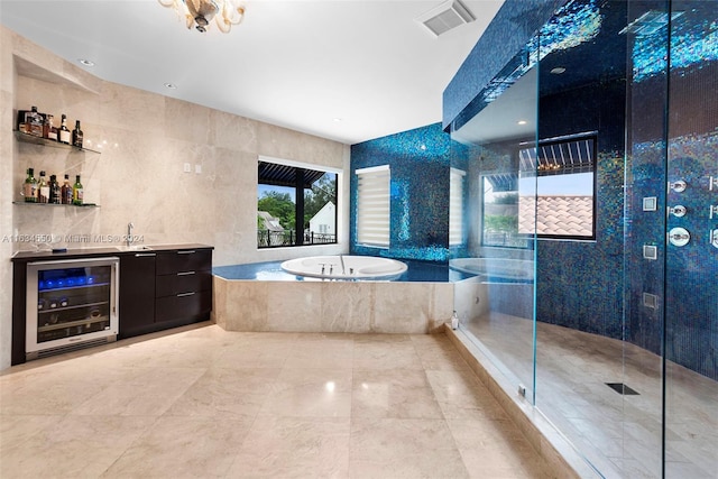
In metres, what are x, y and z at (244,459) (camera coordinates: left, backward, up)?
(0.56, -1.51, -1.07)

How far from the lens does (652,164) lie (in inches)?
49.8

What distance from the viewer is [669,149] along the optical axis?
1239 mm

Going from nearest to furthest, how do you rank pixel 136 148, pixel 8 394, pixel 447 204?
pixel 8 394
pixel 136 148
pixel 447 204

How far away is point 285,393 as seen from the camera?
6.93 ft

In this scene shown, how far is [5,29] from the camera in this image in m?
2.42

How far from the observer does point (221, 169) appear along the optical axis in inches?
168

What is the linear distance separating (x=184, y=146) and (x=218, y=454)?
11.8 feet

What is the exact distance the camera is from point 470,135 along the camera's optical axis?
3.19 metres

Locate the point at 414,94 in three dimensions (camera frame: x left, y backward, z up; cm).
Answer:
(-66, -368, 172)

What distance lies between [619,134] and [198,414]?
4419 mm

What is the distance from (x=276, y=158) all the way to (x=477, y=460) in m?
4.50

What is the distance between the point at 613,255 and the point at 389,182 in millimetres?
3253

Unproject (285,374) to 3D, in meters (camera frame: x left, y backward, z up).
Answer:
(0.57, -2.38, -1.04)

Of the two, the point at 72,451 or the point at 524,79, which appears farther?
the point at 524,79

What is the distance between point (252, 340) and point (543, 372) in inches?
101

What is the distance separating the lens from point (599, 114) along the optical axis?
3.29m

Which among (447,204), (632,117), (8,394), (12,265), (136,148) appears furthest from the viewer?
(447,204)

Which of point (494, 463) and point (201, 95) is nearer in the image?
point (494, 463)

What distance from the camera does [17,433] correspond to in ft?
5.53

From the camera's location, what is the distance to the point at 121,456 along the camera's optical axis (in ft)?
5.01

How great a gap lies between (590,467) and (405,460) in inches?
31.1
